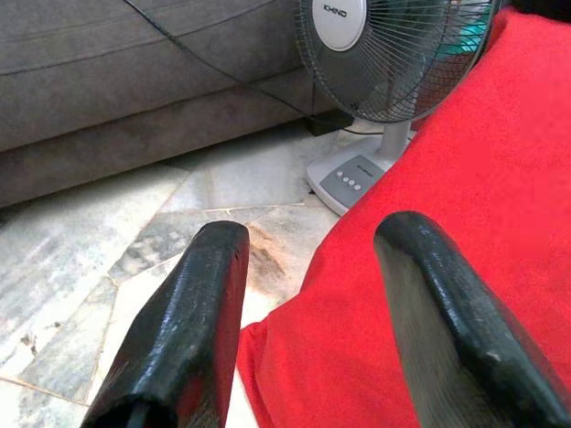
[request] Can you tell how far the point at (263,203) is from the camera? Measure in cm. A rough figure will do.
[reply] 80 centimetres.
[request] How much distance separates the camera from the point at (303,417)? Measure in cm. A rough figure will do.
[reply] 41 centimetres.
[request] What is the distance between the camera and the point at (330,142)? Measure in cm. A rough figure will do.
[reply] 93 centimetres.
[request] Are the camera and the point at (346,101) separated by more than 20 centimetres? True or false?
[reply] True.
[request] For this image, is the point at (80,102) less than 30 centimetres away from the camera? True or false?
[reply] False.
